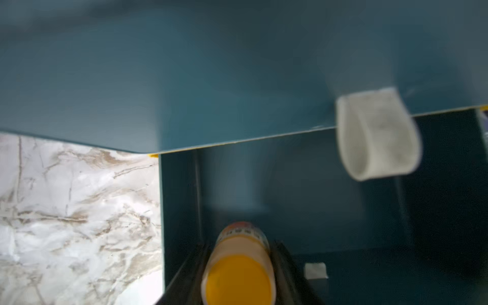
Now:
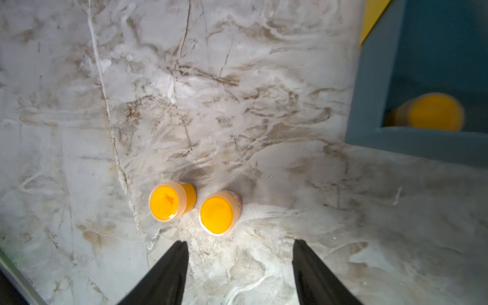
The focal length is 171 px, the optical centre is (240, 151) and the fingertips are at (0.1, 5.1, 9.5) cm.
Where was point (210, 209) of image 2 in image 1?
out of view
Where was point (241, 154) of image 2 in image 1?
[104, 302]
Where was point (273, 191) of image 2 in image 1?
out of view
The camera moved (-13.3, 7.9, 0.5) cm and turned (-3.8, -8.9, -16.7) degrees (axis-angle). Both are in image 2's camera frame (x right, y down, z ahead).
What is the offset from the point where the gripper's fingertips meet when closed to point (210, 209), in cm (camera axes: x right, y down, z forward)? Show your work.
Same point in image 1: out of view, so can't triangulate
Estimated depth ≈ 14.7 cm
Right of the camera ≈ -2.6 cm
Down from the camera ≈ 4.7 cm
From the fingertips = (right, down, depth) - fingertips = (-2.6, 4.7, 14.7) - (0.1, 5.1, 9.5) = (-2.7, -0.4, 5.2) cm
Is that point where the fingertips would close? no
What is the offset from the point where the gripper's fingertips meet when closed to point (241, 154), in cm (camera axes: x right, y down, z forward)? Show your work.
Same point in image 1: (104, 302)
Lens distortion: small
With the camera's turn undone = (104, 302) rotated by (3.8, 8.9, 16.7) degrees = (118, 234)
Disparity in x = 118 - 241 = -123 px
Pixels from centre = 118 - 240 = -122 px
Depth = (focal length · move right - pixels from centre · move ahead) / disparity = (171 · (-13.3) - (-122) · 0.5) / (-123) = (-2274.3 - (-61)) / (-123) = -2213.3 / (-123) = 18.0 cm
Right of the camera = (x - centre x) · depth / focal length = (241 - 240) · 18.0 / 171 = 0.1 cm
Down from the camera = (y - centre y) · depth / focal length = (154 - 151) · 18.0 / 171 = 0.3 cm
From the fingertips = (right, down, depth) - fingertips = (0.1, 0.3, 18.0) - (0.1, 5.1, 9.5) = (0.0, -4.8, 8.5) cm
Is that point where the fingertips would close? no
